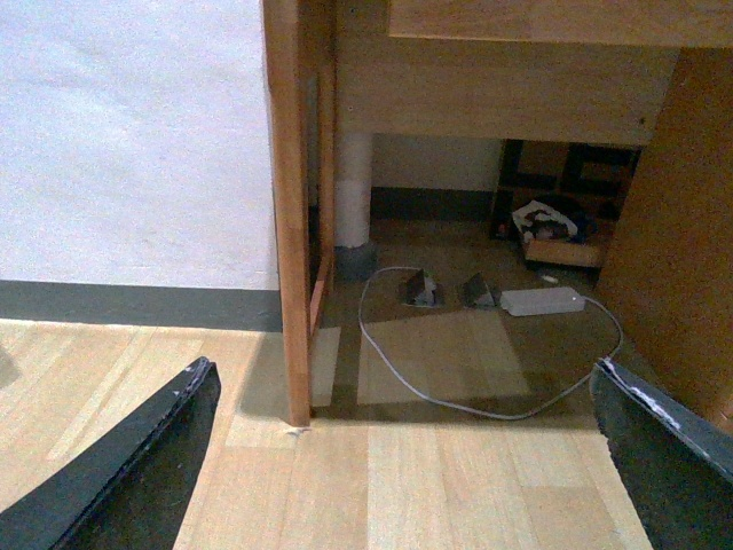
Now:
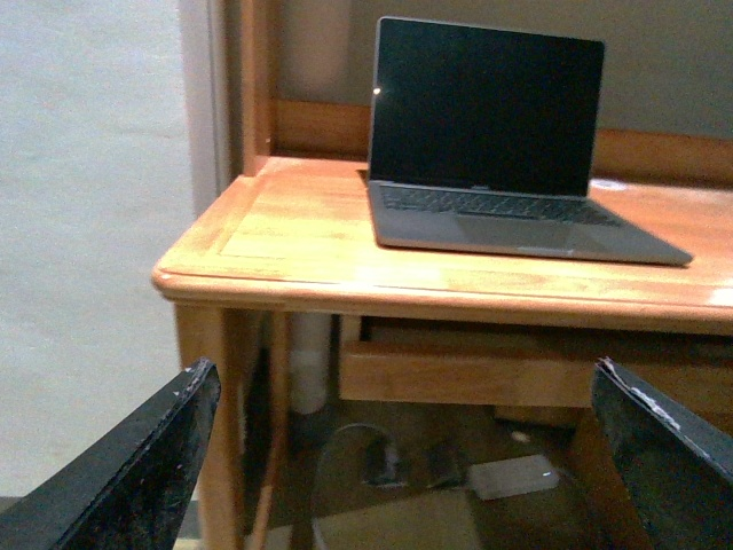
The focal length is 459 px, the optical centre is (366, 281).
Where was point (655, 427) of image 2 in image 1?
on the gripper
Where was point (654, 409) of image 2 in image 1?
on the gripper
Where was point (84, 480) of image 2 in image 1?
on the gripper
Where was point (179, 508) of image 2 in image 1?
on the gripper
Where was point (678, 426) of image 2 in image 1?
on the gripper
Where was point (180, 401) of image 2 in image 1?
on the gripper
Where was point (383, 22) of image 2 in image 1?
out of view
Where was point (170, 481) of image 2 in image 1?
on the gripper
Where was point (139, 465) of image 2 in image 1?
on the gripper
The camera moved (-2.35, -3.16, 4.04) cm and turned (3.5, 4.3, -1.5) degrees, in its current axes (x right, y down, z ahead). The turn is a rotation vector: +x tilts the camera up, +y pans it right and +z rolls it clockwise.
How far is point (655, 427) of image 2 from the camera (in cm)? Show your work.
Match in image 1: it moves with the camera, so can't triangulate
Depth: about 8.0 cm
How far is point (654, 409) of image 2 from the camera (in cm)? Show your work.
Match in image 1: it moves with the camera, so can't triangulate
Depth: about 8.1 cm
